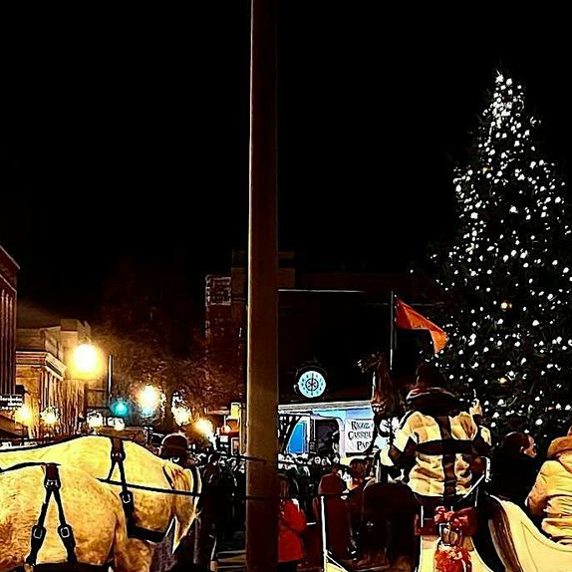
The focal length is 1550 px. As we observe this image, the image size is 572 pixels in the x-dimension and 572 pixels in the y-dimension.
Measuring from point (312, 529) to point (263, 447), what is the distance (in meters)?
5.18

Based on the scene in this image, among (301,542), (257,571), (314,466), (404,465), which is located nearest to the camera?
(404,465)

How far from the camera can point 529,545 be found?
993cm

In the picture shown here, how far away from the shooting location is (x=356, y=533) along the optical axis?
37.4 ft

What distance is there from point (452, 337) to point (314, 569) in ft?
39.3

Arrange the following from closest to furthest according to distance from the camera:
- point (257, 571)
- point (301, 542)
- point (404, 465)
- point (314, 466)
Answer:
point (404, 465), point (257, 571), point (301, 542), point (314, 466)

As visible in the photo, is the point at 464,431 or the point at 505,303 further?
the point at 505,303

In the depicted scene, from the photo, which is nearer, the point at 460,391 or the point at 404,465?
the point at 404,465

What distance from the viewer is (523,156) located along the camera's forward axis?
3584cm

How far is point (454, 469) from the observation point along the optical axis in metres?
9.95

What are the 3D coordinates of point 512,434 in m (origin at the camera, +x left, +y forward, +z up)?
(-1.93, 13.10, -1.27)

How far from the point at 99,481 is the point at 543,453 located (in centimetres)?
1495

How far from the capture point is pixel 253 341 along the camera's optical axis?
50.3 feet

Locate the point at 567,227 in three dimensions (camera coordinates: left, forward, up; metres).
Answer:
(-6.51, 35.56, 1.35)

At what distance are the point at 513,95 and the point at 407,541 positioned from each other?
26.5 m

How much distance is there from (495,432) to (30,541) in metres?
22.8

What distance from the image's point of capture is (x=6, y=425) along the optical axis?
2444cm

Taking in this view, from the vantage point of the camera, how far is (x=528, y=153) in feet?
118

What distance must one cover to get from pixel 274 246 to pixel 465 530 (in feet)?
19.8

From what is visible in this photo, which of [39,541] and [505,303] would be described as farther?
[505,303]

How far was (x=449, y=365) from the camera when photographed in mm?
35107

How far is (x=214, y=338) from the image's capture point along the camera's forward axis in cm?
7991

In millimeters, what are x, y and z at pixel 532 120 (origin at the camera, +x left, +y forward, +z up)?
(-5830, 36442, 3923)
